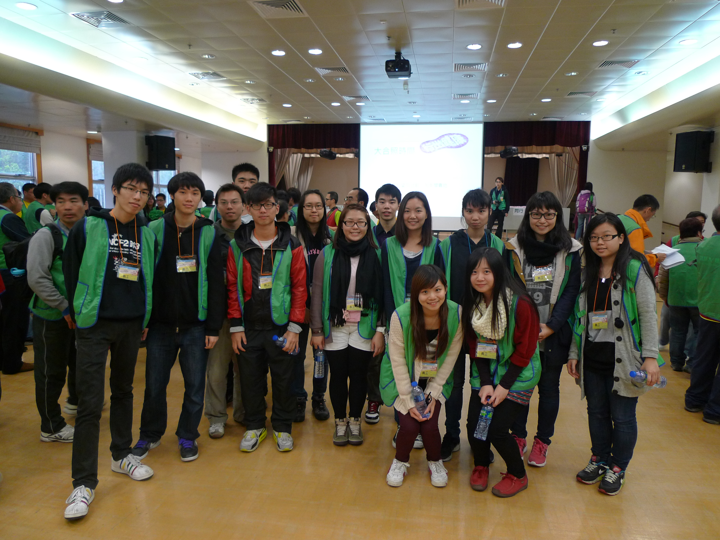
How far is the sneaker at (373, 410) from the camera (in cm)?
371.3
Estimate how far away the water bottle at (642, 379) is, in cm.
260.0
